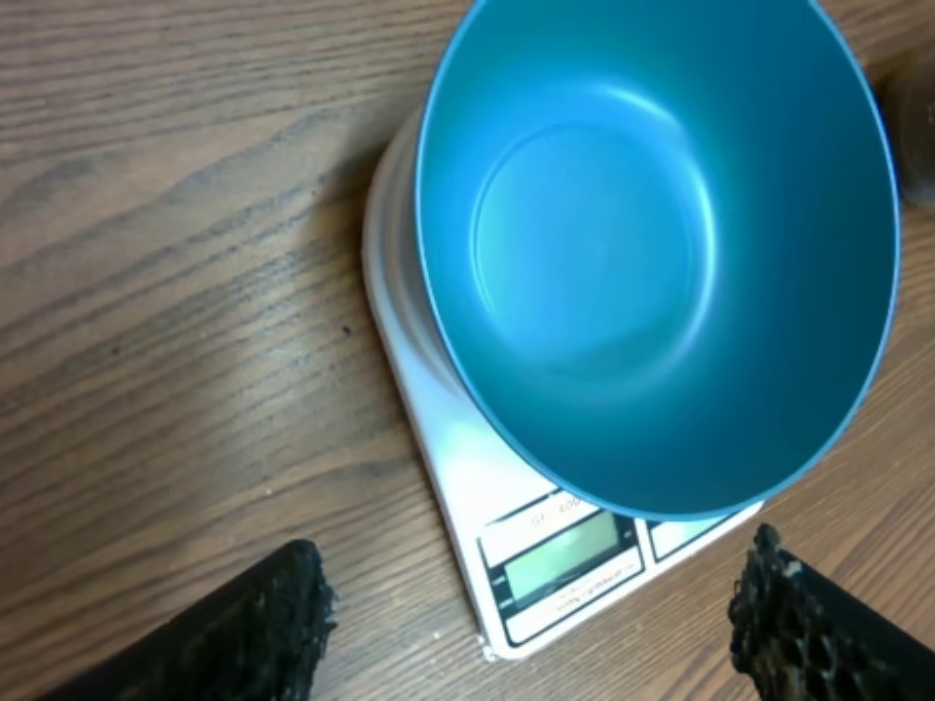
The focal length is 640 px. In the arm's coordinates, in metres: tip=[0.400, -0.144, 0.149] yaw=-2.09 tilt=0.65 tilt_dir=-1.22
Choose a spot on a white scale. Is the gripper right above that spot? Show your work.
White scale: at (558, 555)
Going straight down, the gripper lands at: (356, 449)
Error right in the image ≈ 0.076 m
Error up in the image ≈ -0.044 m
Image right, in the arm's axes = (cos(yaw), sin(yaw)) = (cos(-2.09), sin(-2.09)) = (-0.496, -0.868)
Image up, in the arm's axes = (-sin(yaw), cos(yaw)) = (0.868, -0.496)
Move = error right × image right + error up × image up = 0.076 × (-0.496, -0.868) + (-0.044) × (0.868, -0.496) = (-0.076, -0.044) m
Goal = tip + move = (0.400, -0.144) + (-0.076, -0.044) = (0.324, -0.188) m
Length of the move = √((-0.076)² + (-0.044)²) = 0.088 m
Lined up (within 0.02 m)? 0.088 ≥ 0.02, so no
